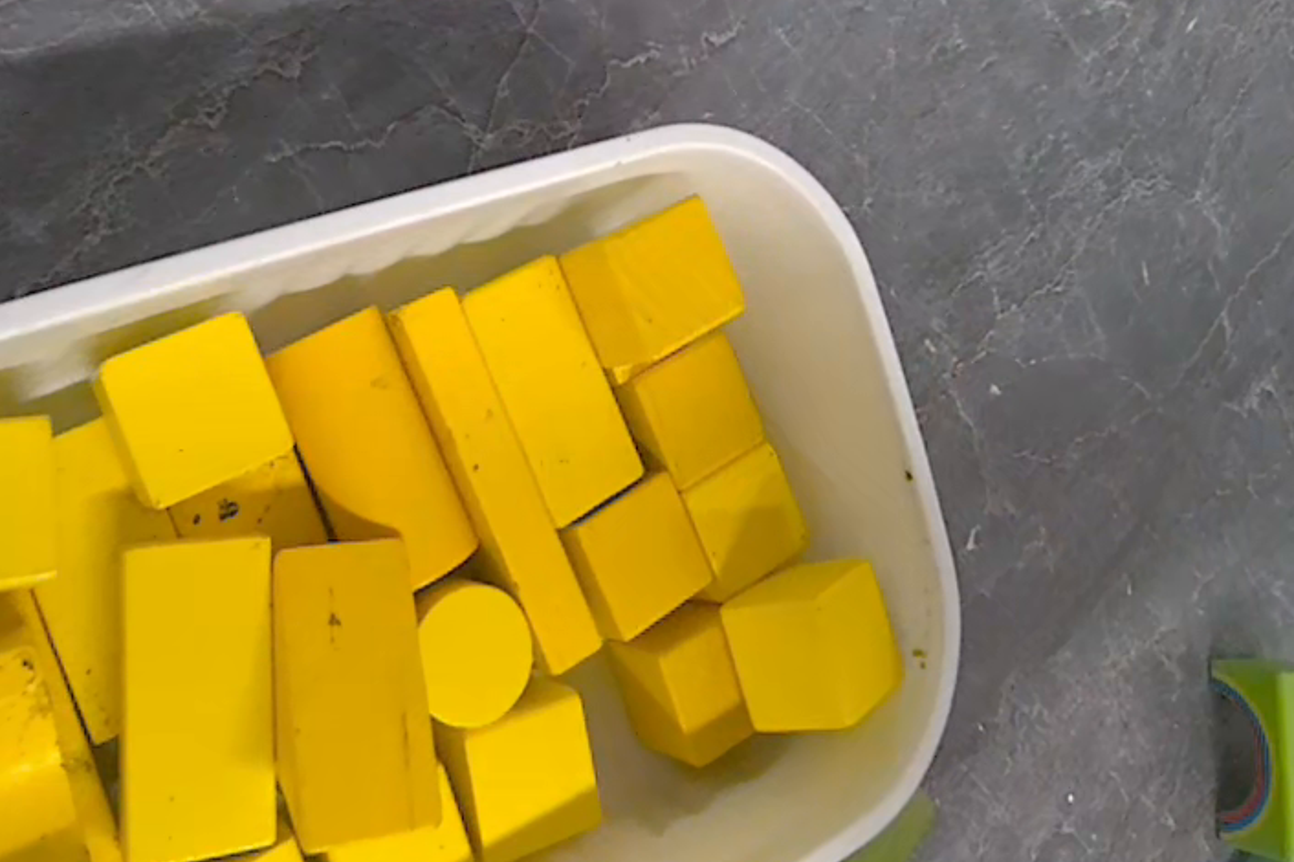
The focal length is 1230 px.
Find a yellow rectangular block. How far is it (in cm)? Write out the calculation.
Location: (525, 321)
Opposite edges: (504, 275), (601, 501)
Apparent span = √((601 - 504)² + (501 - 275)²) = 246 px
True span ≈ 5.7 cm
Depth = focal length × true span / apparent span = 1230 × 5.7 / 246 = 28.5 cm
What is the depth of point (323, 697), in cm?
25.8
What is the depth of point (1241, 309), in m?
0.471
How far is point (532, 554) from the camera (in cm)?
29.3
